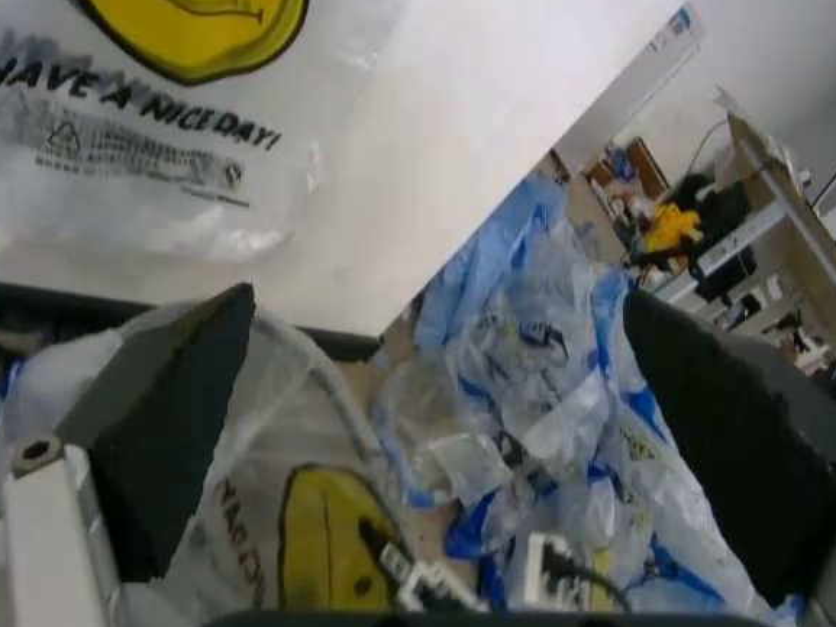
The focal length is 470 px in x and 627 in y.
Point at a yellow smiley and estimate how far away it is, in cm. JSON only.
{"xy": [202, 16], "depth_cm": 30.7}
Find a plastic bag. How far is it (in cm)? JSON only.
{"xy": [141, 102], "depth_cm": 32.2}
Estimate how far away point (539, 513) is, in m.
0.817
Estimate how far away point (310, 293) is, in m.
0.652
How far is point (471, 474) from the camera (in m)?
0.796
